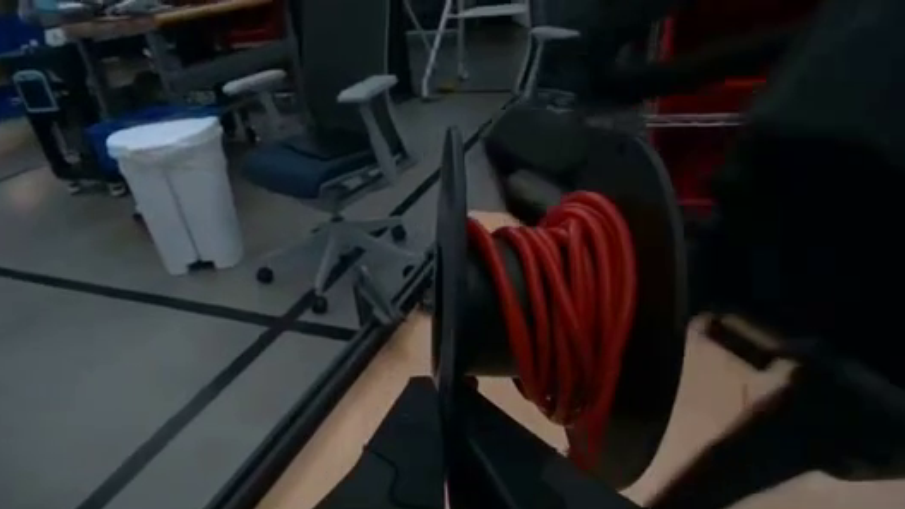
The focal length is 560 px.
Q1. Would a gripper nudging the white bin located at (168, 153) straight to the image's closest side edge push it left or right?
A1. left

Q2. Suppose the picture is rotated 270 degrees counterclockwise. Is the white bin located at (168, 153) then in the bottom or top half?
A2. top

